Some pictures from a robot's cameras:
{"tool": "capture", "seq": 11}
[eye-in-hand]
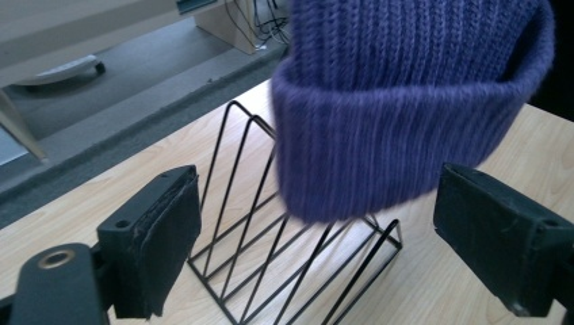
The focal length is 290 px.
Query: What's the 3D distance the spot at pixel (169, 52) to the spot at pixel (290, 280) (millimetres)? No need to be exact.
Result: Roughly 1764mm.
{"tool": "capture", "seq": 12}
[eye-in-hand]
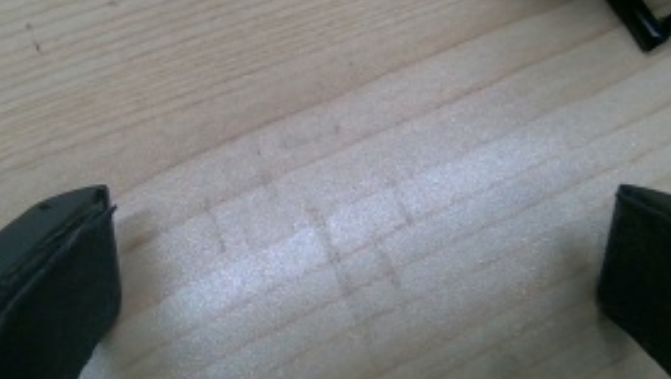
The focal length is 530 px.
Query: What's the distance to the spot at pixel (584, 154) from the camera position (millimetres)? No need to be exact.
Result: Roughly 111mm.
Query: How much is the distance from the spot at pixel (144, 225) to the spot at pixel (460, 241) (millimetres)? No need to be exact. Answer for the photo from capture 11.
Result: Roughly 84mm.
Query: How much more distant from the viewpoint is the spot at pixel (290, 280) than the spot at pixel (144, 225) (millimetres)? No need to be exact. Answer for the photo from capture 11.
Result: Roughly 251mm.
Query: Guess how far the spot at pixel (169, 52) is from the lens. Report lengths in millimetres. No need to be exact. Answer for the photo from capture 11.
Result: Roughly 1734mm.
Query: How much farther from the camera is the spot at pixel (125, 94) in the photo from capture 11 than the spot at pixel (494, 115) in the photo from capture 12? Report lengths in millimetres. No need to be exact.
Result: 1369mm.
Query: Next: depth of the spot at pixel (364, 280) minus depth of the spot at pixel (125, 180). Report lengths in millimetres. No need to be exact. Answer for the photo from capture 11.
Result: Roughly -91mm.
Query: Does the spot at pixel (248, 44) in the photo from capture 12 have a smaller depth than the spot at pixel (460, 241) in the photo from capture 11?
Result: No.
